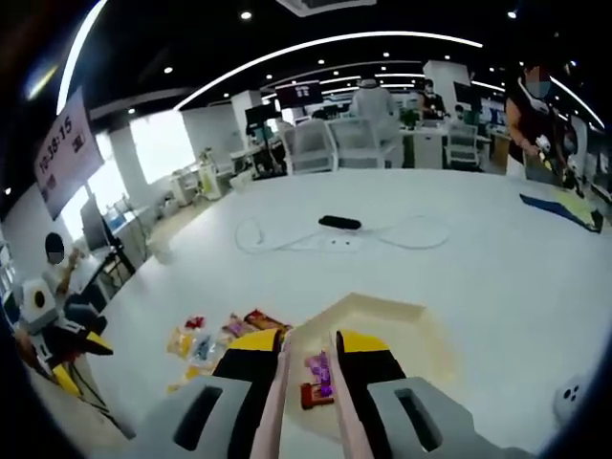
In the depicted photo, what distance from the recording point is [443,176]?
69.2 centimetres

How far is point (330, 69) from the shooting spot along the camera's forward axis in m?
4.159

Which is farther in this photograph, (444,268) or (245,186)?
(245,186)

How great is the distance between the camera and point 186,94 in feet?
10.842

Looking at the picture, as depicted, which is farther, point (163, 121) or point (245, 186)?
point (163, 121)

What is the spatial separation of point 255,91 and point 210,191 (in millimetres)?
3796

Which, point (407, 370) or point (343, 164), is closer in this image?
point (407, 370)

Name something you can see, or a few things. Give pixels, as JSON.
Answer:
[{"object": "sign", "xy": [62, 143]}]

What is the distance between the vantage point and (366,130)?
1.469 metres

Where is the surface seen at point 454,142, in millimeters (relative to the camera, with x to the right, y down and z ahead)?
(1864, -1218, 1895)

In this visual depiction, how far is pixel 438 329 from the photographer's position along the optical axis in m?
0.208

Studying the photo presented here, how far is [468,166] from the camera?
75.92 inches

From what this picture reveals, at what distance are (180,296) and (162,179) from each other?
16.364 ft

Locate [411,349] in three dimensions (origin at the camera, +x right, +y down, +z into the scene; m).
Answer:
(0.135, 0.149, 0.213)

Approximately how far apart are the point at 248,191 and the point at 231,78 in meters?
4.975

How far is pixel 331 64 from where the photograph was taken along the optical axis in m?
3.937

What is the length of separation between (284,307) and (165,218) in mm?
4811

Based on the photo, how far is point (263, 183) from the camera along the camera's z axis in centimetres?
105.2
